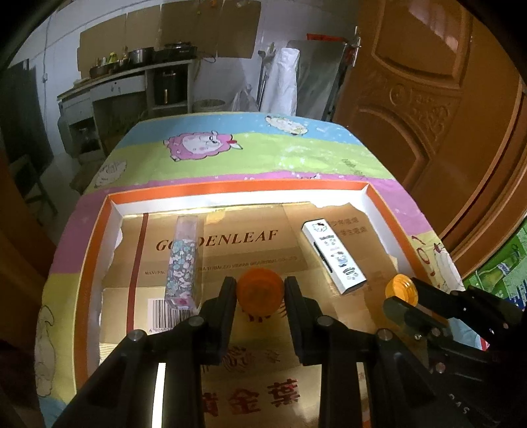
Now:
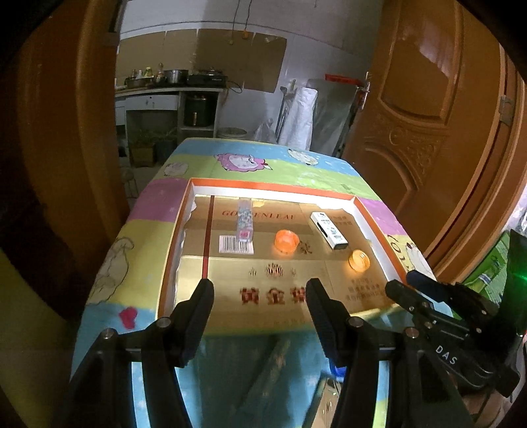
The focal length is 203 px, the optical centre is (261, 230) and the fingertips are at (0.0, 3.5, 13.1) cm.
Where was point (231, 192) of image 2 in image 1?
[171, 205]
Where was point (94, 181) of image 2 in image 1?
out of view
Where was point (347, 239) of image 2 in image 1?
[363, 268]
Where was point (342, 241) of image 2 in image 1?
[357, 278]
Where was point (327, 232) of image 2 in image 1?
[331, 263]
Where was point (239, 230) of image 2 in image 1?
[170, 297]
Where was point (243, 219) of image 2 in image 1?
[176, 270]
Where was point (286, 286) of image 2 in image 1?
[262, 383]
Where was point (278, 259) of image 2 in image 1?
[246, 335]
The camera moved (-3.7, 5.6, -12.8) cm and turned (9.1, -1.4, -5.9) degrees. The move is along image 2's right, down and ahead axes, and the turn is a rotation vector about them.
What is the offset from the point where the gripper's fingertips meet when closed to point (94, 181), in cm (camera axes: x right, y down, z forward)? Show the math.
Same point in image 1: out of view, so can't triangulate
Depth by eye: about 16.9 cm
Right of the camera: about -19.2 cm
Down from the camera: about -5.6 cm
From the fingertips = (right, down, depth) - fingertips = (-19.2, -5.6, 16.9) - (0.0, 3.5, 13.1) = (-19.2, -9.1, 3.8) cm
Would closing now pinch that exact spot? no
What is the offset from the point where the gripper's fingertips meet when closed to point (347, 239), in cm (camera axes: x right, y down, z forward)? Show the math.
Same point in image 1: (363, 268)
Lens distortion: significant, but it mostly cancels in the depth
Without the rotation = (363, 268) rotated by (-9.1, 1.4, 5.9) degrees = (368, 315)
Disparity in y = 315 - 239 = 76 px
Pixels from centre = 315 - 230 = 85 px
Depth = (focal length * move down - pixels from centre * move ahead) / disparity = (203 * 5.6 - 85 * (-12.8)) / 76 = (1136.8 - (-1088)) / 76 = 2224.8 / 76 = 29.3 cm
Right of the camera: about 13.3 cm
Down from the camera: about 1.4 cm
From the fingertips = (right, down, depth) - fingertips = (13.3, 1.4, 29.3) - (0.0, 3.5, 13.1) = (13.3, -2.1, 16.2) cm
Would closing now pinch that exact spot? no
